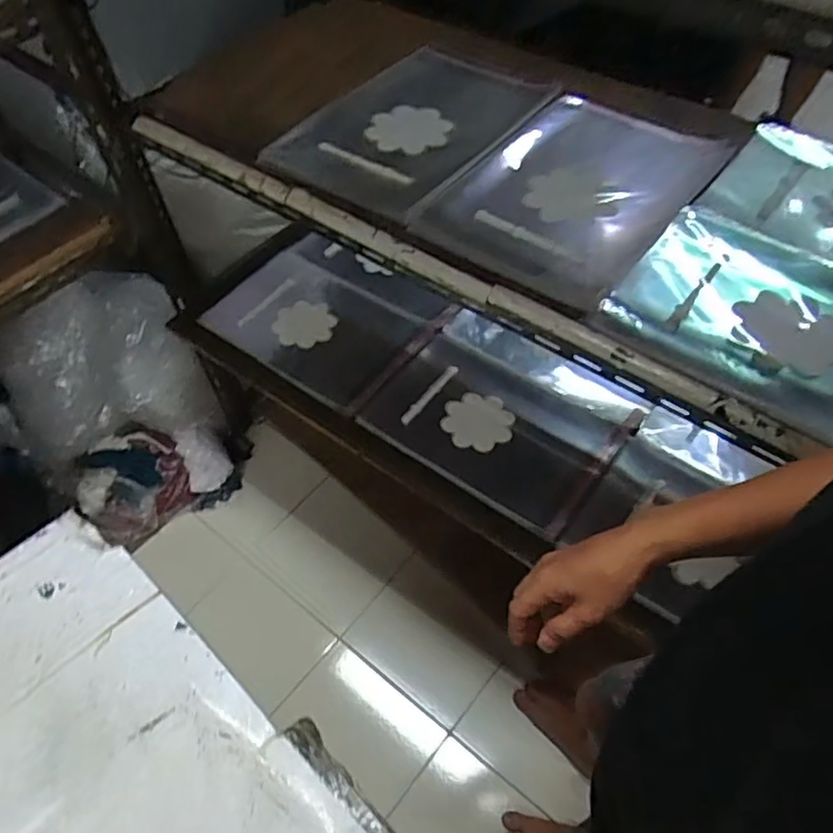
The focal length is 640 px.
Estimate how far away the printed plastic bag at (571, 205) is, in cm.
81.1
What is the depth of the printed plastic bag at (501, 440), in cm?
107.5
